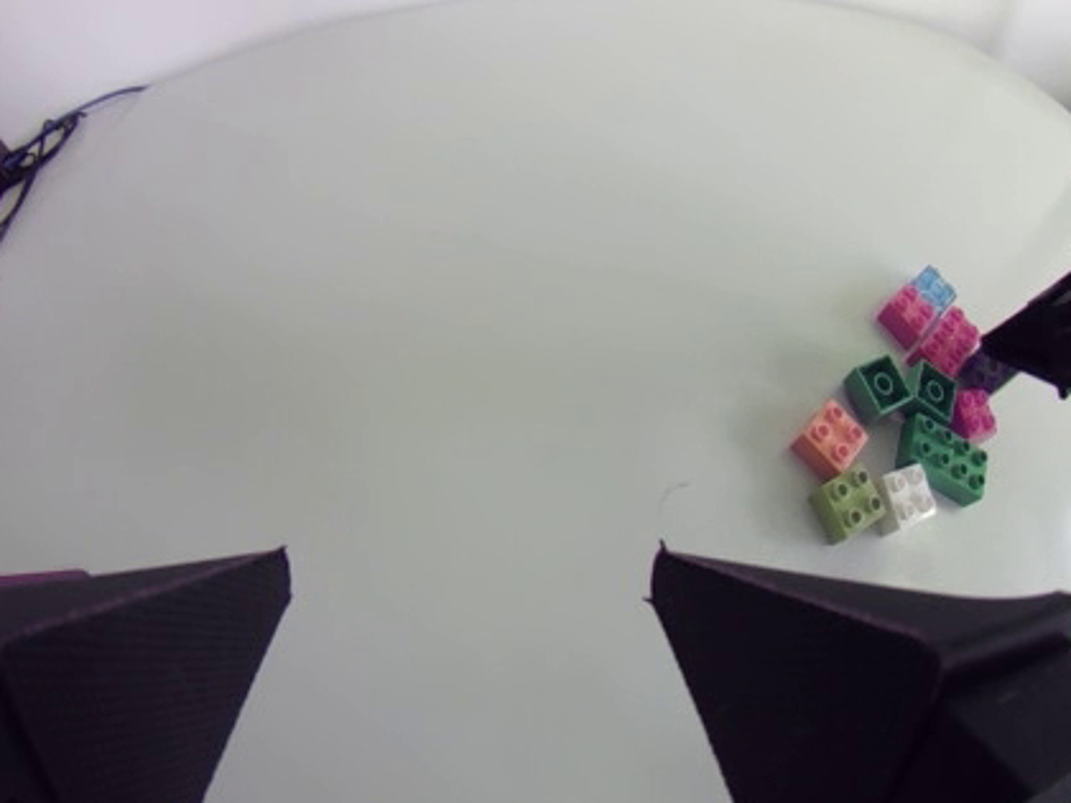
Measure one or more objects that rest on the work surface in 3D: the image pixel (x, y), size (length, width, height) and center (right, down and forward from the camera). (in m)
1. dark green toy block: [847, 503], [0.036, 0.031, 0.021], [0.169, 0.055, 0.278] m
2. pink toy block: [832, 439], [0.036, 0.032, 0.022], [0.163, 0.022, 0.293] m
3. dark green toy block: [878, 388], [0.048, 0.031, 0.022], [0.206, -0.008, 0.307] m
4. dark green toy block: [934, 393], [0.047, 0.036, 0.021], [0.249, 0.000, 0.304] m
5. pink toy block: [906, 317], [0.037, 0.031, 0.022], [0.249, -0.055, 0.329] m

